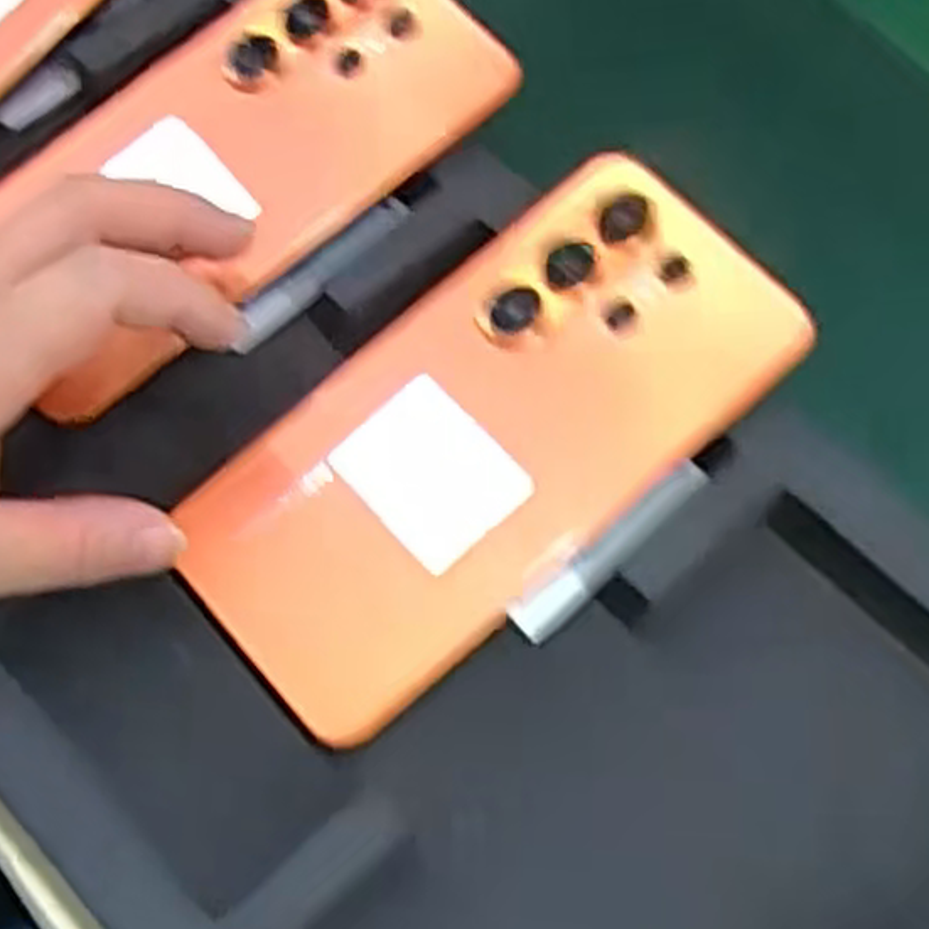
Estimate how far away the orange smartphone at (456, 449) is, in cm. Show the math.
Edges: (243, 658), (727, 236)
Actual size across the line of sight ~ 17.0 cm
Size in the image = sqrt((727 - 243)**2 + (658 - 236)**2) = 642 px
Focal length ~ 1300 px
Depth = focal length * actual size / size in the image = 1300 * 17.0 / 642 = 34.4 cm
